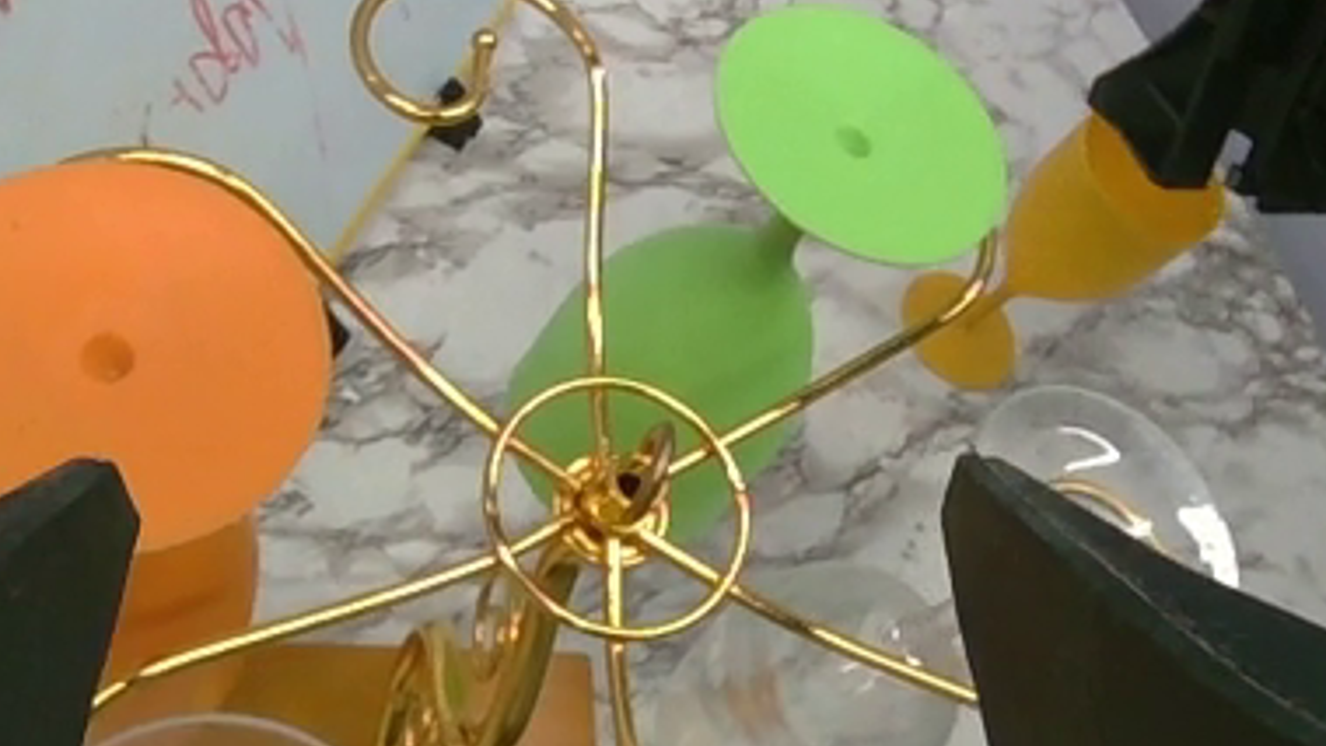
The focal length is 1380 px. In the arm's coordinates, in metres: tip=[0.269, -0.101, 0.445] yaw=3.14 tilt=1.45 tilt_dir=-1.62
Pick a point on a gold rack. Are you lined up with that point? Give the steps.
Gold rack: pixel (498, 663)
Going straight down, the gripper lands at: (341, 736)
Offset right in the picture ≈ 0.053 m
Offset up in the picture ≈ 0.046 m
Picture right, in the arm's axes = (cos(yaw), sin(yaw)) = (cos(3.14), sin(3.14)) = (-1.000, 0.002)
Picture up, in the arm's axes = (-sin(yaw), cos(yaw)) = (-0.002, -1.000)
Move = offset right × picture right + offset up × picture up = 0.053 × (-1.000, 0.002) + 0.046 × (-0.002, -1.000) = (-0.053, -0.046) m
Target = tip + move = (0.269, -0.101) + (-0.053, -0.046) = (0.216, -0.147) m
Length of the move = √((-0.053)² + (-0.046)²) = 0.070 m
Lined up (within 0.02 m)? 0.070 ≥ 0.02, so no
